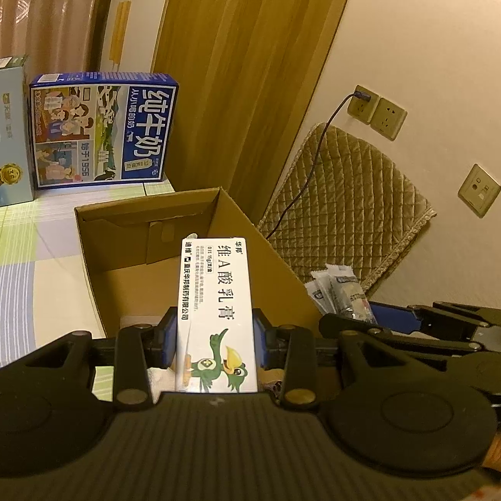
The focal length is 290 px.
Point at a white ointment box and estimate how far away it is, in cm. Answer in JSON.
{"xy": [214, 305], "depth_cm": 14.2}
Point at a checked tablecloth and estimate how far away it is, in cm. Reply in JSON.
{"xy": [12, 270], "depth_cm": 36.7}
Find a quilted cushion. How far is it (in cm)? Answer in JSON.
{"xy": [350, 204], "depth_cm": 67.5}
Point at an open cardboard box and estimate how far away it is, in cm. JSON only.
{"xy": [151, 247], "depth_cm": 42.3}
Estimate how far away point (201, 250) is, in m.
0.17
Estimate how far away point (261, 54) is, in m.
0.60
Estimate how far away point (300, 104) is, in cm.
77.3
